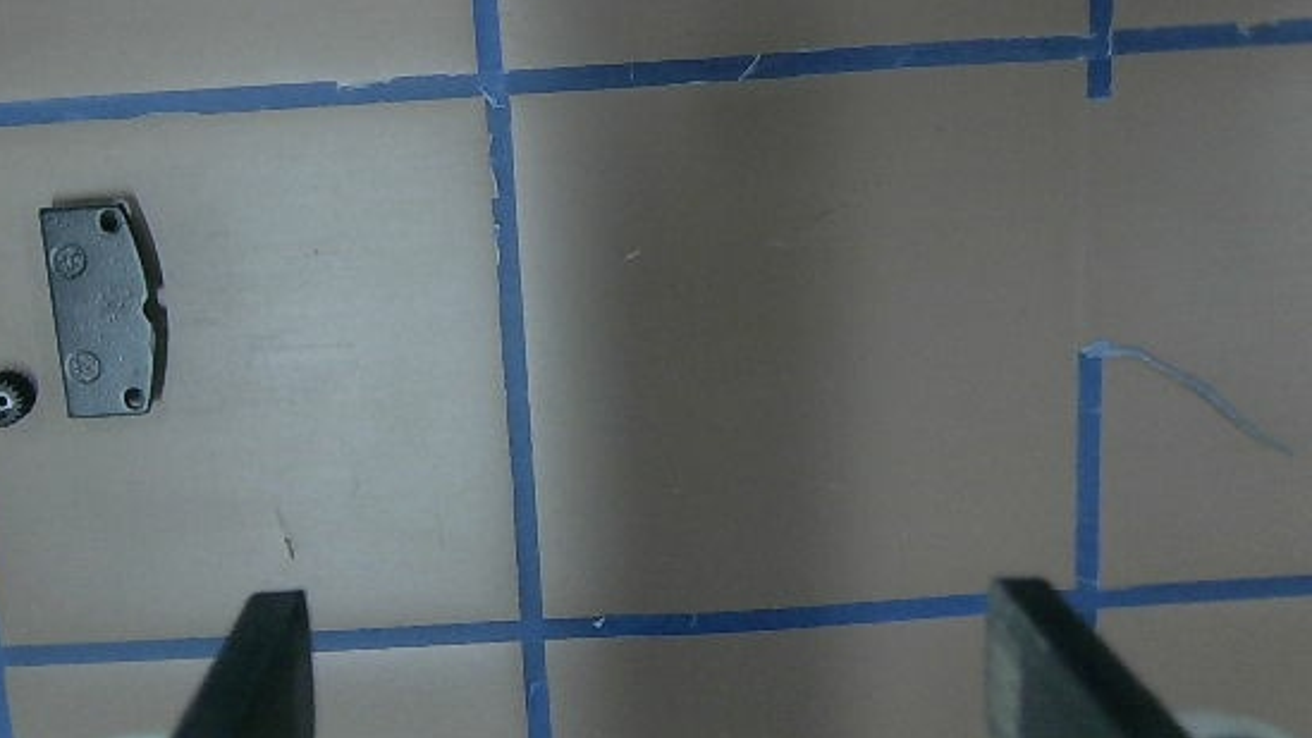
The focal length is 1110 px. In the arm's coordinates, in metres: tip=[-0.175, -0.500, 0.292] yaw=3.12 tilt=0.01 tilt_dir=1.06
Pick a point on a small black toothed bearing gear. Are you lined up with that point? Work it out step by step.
Small black toothed bearing gear: pixel (8, 392)
Spot straight below the gripper: (591, 264)
Error right in the picture ≈ -0.244 m
Error up in the picture ≈ -0.047 m
Picture right, in the arm's axes = (cos(yaw), sin(yaw)) = (cos(3.12), sin(3.12)) = (-1.000, 0.022)
Picture up, in the arm's axes = (-sin(yaw), cos(yaw)) = (-0.022, -1.000)
Move = error right · picture right + error up · picture up = -0.244 · (-1.000, 0.022) + (-0.047) · (-0.022, -1.000) = (0.245, 0.042) m
Goal = tip + move = (-0.175, -0.500) + (0.245, 0.042) = (0.070, -0.458) m
Distance to move = √(0.245² + 0.042²) = 0.249 m
Lined up (within 0.02 m)? 0.249 ≥ 0.02, so no
